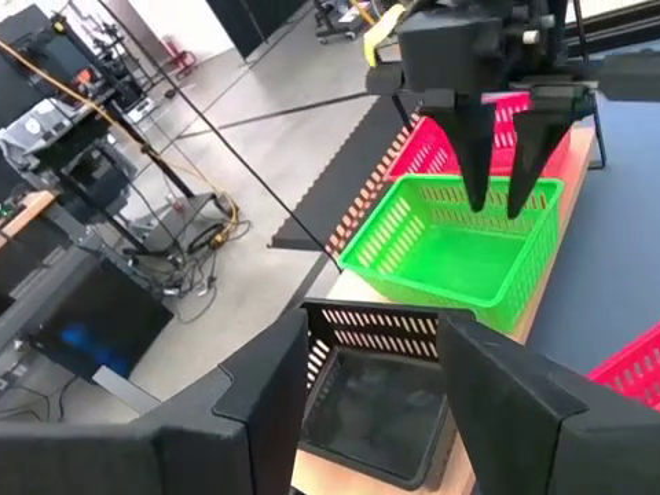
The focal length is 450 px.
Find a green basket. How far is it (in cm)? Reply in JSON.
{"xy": [439, 255], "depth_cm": 42.4}
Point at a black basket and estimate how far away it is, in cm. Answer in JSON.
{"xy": [378, 420], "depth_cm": 33.1}
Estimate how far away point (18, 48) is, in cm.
238.9
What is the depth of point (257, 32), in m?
5.630
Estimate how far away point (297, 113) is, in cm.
405.9
